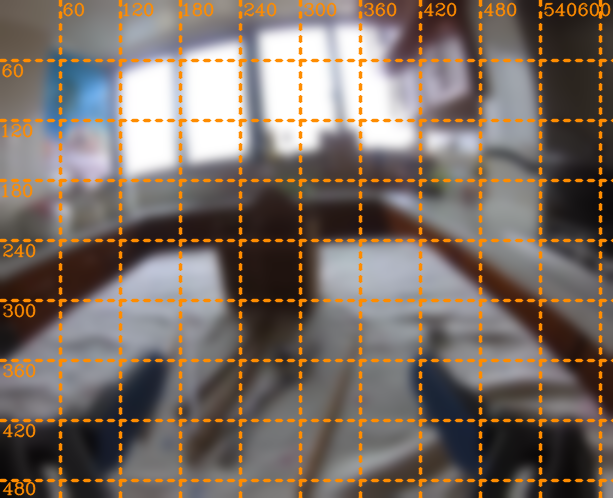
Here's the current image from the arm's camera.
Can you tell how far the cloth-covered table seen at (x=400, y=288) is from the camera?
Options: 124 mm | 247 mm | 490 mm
490 mm
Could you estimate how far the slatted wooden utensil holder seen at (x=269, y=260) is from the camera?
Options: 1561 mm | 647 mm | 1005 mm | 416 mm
416 mm
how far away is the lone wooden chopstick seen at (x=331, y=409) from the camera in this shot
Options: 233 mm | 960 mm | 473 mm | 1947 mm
233 mm
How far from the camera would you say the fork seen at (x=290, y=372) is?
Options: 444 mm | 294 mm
294 mm
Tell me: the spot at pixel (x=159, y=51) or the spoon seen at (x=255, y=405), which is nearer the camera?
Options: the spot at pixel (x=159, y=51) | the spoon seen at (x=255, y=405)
the spoon seen at (x=255, y=405)
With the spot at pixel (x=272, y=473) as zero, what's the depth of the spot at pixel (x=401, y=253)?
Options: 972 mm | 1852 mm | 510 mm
510 mm
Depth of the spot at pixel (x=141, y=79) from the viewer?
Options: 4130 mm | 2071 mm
2071 mm
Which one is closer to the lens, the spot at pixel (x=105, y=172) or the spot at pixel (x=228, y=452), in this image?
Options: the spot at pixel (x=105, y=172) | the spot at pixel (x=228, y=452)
the spot at pixel (x=228, y=452)
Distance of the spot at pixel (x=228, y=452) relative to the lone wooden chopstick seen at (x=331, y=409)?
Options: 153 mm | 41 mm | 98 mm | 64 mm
98 mm
